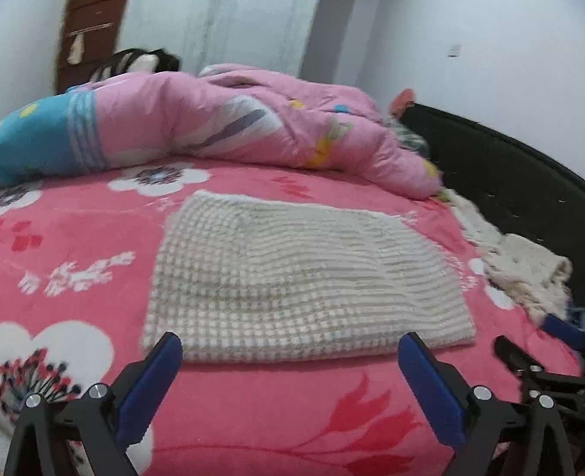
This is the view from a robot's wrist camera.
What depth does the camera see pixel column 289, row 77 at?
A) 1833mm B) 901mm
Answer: B) 901mm
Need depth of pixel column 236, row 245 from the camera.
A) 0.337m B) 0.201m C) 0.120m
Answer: A) 0.337m
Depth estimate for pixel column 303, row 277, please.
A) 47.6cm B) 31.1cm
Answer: B) 31.1cm
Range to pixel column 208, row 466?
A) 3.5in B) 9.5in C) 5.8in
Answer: C) 5.8in
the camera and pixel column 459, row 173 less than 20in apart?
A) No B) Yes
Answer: A) No
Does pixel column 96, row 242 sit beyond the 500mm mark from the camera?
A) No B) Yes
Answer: A) No
